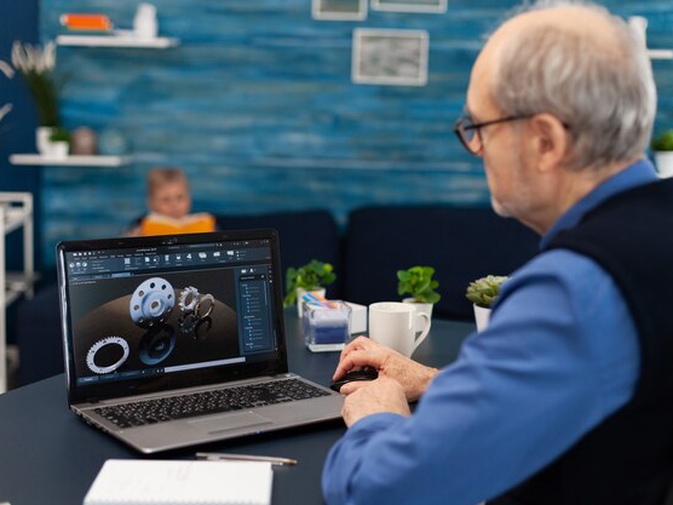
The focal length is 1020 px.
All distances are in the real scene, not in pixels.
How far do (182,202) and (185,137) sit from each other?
470 mm

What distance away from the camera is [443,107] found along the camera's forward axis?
4.51 m

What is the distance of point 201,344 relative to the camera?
1.81 meters

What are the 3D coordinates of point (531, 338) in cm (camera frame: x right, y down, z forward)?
(20, 9, 105)

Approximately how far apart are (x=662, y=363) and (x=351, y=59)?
3565mm

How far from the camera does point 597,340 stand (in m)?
1.04

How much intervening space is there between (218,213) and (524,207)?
11.3 ft

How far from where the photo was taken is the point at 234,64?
4.54 meters

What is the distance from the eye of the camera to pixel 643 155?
1.22 meters

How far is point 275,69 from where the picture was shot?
454cm

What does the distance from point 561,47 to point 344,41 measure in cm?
345

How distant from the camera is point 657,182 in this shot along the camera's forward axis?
1.19 m

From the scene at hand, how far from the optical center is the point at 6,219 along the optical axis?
166 inches

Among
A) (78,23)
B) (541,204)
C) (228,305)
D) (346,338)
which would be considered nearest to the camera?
(541,204)

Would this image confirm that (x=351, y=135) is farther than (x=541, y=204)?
Yes

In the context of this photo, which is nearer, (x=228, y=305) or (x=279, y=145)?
(x=228, y=305)

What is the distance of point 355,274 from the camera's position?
4.32 meters

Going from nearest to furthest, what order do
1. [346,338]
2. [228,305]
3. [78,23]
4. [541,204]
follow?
[541,204], [228,305], [346,338], [78,23]

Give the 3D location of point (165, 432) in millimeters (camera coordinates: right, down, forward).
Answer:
(-261, 275, 1563)

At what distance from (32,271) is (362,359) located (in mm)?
3078

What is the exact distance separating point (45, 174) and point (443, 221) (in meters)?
1.79

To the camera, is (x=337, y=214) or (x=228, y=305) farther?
(x=337, y=214)

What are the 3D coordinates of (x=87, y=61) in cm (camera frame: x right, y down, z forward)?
(-110, -85, 454)
